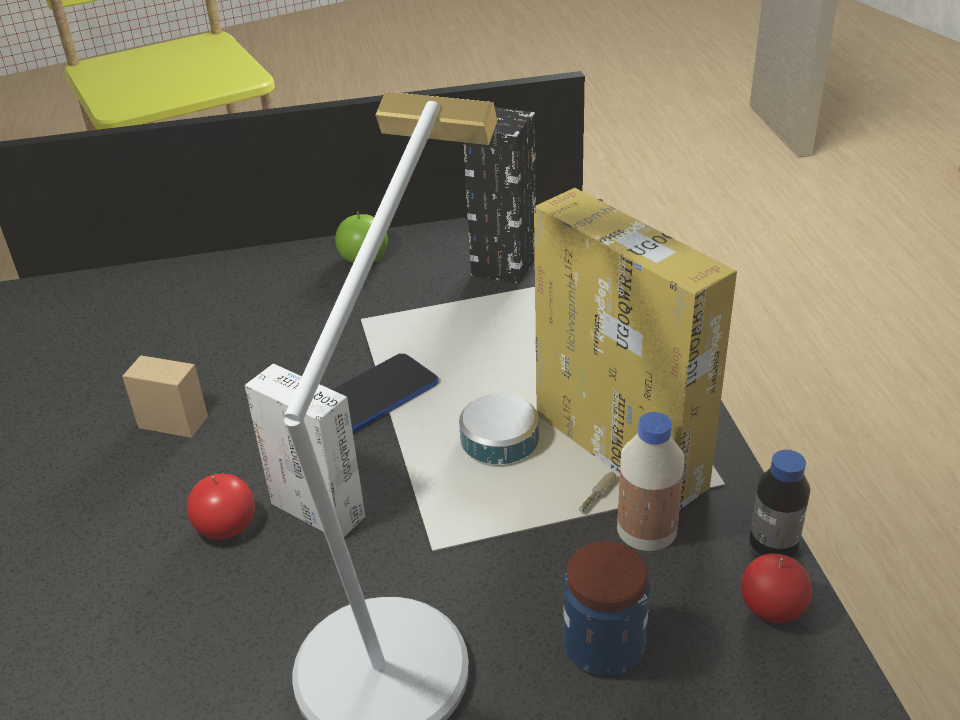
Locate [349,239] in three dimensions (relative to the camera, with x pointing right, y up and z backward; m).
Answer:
(-0.172, 0.159, -1.421)

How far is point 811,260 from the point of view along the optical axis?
2730 millimetres

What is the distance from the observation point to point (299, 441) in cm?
68.9

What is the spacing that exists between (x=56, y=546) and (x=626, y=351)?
59.7 cm

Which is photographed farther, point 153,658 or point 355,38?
point 355,38

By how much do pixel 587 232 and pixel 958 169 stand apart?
245.4 cm

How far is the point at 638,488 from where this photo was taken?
992mm

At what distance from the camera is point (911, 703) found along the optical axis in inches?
67.40

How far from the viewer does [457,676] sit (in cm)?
91.2

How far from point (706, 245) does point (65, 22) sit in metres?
1.719

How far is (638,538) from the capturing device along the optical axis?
103.1 cm

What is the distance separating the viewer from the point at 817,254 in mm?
2751

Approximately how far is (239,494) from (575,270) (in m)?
0.392

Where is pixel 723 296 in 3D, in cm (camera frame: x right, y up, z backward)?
(21.3, 5.6, -94.0)

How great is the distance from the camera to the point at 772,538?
1.008 m

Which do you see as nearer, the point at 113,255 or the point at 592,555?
the point at 592,555

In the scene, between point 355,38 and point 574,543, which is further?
point 355,38
